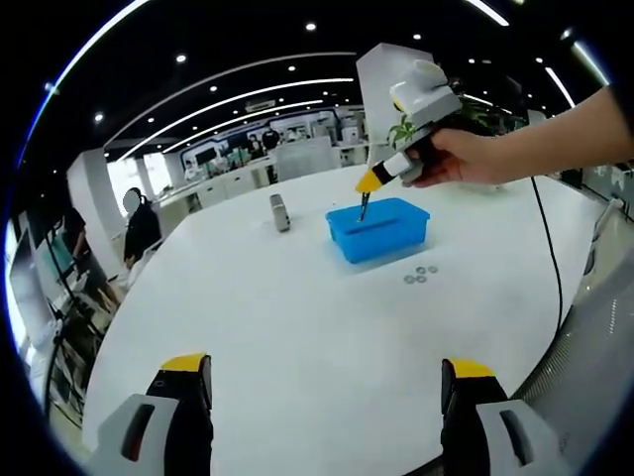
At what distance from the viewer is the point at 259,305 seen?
0.30 metres

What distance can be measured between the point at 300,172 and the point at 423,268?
1442mm

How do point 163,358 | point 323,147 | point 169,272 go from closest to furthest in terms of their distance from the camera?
1. point 163,358
2. point 169,272
3. point 323,147

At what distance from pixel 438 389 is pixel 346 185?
723 mm

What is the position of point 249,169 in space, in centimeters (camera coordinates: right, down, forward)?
(-96.3, -105.7, 225.2)

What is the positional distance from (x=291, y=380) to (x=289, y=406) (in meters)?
0.03

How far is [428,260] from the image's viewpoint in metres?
0.32

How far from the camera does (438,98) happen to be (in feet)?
0.49

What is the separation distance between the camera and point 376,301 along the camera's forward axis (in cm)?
26.9

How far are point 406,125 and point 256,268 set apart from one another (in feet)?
2.36

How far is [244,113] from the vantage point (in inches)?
165.19

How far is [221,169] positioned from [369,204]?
5.07 meters

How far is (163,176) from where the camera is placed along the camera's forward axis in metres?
4.11

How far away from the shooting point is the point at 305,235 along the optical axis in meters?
0.47

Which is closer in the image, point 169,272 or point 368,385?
point 368,385

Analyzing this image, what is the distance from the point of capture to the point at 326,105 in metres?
4.58

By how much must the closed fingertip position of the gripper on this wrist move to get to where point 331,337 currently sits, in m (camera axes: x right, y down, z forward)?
(0.000, 0.037, 0.119)

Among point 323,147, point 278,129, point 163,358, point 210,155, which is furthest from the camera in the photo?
point 278,129

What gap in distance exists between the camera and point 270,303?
300mm

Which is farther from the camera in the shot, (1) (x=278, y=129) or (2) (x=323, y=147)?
(1) (x=278, y=129)

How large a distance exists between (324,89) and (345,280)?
563.0 centimetres

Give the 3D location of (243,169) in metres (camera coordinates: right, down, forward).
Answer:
(-1.050, -1.072, 2.263)

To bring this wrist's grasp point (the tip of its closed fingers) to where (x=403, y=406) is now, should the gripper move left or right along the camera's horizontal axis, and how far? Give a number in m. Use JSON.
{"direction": "right", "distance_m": 0.066}

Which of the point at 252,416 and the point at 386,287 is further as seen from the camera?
the point at 386,287

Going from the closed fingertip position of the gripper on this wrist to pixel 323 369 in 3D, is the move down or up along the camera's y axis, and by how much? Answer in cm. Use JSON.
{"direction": "down", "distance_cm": 6.2}

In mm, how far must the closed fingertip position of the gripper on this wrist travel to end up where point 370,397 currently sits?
98

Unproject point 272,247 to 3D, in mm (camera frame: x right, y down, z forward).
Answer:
(-122, -19, 447)
